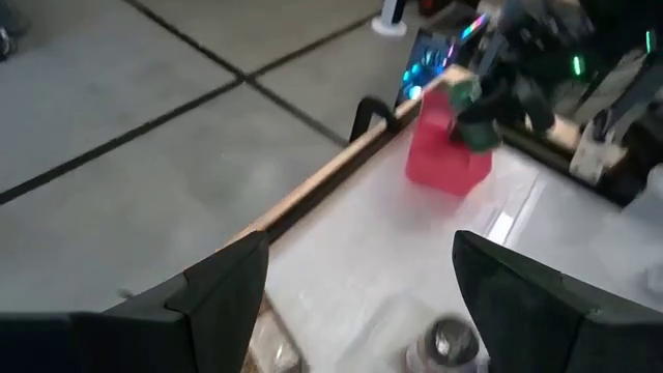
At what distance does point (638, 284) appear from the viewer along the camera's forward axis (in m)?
0.49

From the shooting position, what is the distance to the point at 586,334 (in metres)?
0.06

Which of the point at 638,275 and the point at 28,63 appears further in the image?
the point at 28,63

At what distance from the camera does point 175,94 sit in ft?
6.39

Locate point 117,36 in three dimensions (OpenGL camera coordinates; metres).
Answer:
(-1.462, 1.032, -2.243)

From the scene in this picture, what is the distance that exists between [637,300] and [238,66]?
2234mm

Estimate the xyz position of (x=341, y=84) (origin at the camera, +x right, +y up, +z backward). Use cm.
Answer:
(5.0, 68.9, -220.1)

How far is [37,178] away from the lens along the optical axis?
1.48 m

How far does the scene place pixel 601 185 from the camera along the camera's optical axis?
1.938 ft

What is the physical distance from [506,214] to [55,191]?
5.762ft

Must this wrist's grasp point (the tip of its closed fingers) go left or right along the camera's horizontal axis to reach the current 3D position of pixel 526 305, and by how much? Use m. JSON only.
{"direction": "right", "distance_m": 0.032}

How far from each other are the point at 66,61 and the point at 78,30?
1.232 feet

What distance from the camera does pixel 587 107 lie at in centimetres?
210.7

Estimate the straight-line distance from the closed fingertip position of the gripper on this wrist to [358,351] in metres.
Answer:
0.33

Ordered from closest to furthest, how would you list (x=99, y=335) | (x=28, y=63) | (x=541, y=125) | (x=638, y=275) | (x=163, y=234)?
(x=99, y=335)
(x=541, y=125)
(x=638, y=275)
(x=163, y=234)
(x=28, y=63)

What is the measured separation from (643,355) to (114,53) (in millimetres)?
2685

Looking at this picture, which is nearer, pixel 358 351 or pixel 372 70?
pixel 358 351

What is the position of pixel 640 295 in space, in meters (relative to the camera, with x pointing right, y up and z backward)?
(0.443, -0.153, -0.479)

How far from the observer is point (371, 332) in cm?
40.5

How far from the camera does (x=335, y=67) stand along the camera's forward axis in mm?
2316

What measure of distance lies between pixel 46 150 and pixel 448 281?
6.314 ft

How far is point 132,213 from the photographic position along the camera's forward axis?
1432 millimetres

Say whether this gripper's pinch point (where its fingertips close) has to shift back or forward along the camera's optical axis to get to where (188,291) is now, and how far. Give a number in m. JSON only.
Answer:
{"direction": "back", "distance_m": 0.044}

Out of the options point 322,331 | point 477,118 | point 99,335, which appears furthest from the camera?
point 477,118

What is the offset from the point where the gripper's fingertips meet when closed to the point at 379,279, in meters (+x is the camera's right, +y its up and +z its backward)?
(0.051, -0.101, -0.340)

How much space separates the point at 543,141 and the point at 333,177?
0.44 metres
